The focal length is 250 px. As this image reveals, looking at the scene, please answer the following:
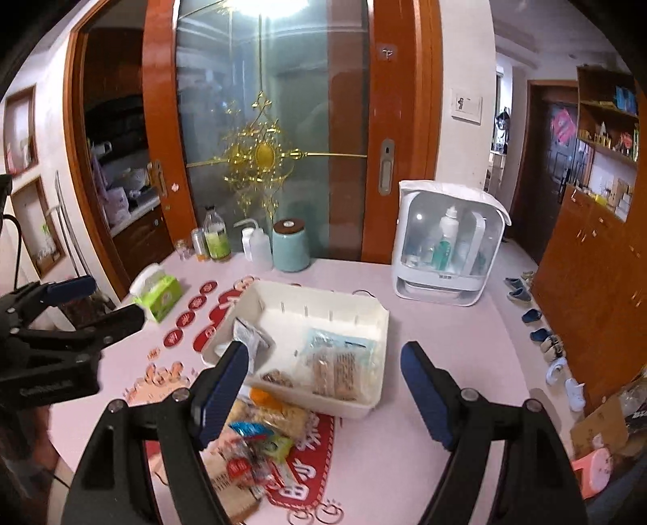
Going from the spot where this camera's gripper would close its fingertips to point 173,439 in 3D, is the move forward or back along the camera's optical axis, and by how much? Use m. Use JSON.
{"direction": "back", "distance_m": 0.077}

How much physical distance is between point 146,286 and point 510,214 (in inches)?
140.63

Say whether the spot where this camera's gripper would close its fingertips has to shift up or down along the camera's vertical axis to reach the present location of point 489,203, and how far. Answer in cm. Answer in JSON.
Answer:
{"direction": "up", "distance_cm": 20.1}

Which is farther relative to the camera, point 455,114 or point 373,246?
point 373,246

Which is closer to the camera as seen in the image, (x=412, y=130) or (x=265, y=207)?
(x=412, y=130)

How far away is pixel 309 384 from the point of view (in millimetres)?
414

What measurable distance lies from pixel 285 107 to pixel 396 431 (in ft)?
2.63

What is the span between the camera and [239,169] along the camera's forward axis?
0.69m

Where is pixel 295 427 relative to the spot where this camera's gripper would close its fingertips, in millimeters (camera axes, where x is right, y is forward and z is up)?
(-48, 217, -206)

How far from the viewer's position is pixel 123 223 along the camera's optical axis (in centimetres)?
115.1

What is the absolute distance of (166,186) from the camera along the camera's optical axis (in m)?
0.75

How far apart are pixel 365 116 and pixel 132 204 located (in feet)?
5.27

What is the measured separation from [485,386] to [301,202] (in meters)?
0.70

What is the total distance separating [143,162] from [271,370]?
2175 mm

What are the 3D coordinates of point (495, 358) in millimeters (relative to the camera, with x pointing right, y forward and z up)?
(401, 454, -189)

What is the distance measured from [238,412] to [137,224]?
1554mm

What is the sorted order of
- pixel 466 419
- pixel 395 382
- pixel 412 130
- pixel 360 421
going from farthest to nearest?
pixel 412 130, pixel 395 382, pixel 360 421, pixel 466 419

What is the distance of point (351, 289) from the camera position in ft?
2.19

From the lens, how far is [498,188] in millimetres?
2524

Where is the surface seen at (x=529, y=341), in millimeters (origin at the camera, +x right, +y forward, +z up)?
(1503, 1297, -463)

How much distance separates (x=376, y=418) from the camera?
0.38 m

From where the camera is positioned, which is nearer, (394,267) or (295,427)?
(295,427)

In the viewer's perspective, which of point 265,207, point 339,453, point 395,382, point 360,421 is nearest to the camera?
point 339,453

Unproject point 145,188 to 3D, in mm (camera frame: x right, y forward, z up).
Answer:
(-1333, 1399, 671)

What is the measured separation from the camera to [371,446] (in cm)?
33.9

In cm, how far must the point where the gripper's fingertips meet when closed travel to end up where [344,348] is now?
33.7

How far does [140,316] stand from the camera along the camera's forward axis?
0.13 m
